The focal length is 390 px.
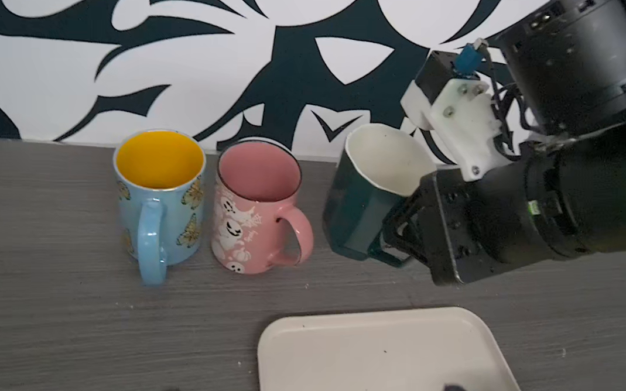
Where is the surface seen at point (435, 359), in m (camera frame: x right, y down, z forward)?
(0.132, 0.165, 0.429)

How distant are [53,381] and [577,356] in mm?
555

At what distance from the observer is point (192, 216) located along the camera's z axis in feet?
1.298

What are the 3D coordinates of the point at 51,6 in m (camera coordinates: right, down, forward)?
(-0.302, -0.204, 0.444)

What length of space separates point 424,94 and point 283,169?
0.601ft

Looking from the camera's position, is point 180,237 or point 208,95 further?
point 208,95

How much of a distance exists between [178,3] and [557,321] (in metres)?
0.603

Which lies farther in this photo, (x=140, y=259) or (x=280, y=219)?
(x=280, y=219)

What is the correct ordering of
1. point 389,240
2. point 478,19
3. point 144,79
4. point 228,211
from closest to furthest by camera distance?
point 389,240 < point 228,211 < point 144,79 < point 478,19

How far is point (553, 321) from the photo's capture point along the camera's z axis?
50.8cm

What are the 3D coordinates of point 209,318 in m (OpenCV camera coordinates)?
(-0.106, 0.117, 0.404)

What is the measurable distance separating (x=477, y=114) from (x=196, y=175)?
24.9 cm

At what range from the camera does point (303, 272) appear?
1.544ft

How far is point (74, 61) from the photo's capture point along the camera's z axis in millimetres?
488

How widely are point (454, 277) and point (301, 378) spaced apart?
212mm

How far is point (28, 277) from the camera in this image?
389 mm

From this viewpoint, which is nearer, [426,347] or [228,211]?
[228,211]

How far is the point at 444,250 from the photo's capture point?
239 mm

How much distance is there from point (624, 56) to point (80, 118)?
1.926 feet

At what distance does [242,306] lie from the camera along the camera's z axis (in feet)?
1.386

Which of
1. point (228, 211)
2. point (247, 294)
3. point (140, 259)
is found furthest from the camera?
point (247, 294)

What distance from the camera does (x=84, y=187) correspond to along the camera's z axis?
48.1 centimetres

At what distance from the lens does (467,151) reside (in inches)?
10.20
